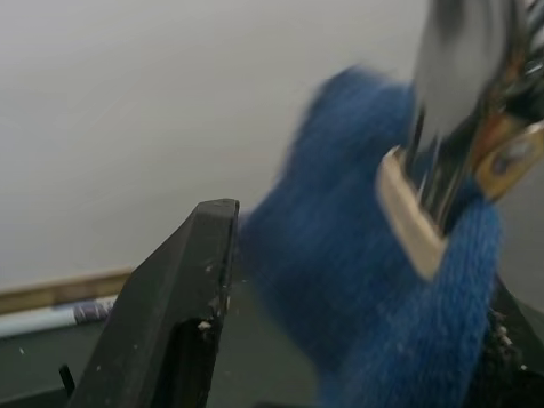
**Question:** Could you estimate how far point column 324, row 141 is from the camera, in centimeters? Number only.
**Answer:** 11.5

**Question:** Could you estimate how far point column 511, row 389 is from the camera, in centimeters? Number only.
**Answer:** 6.1

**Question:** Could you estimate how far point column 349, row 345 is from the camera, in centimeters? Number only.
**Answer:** 8.7

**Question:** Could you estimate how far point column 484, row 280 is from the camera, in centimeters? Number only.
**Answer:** 6.5

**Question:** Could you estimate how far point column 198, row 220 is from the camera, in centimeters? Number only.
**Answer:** 9.0

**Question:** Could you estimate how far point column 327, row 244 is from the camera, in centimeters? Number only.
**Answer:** 10.2

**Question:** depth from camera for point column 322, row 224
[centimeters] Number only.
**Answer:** 10.6

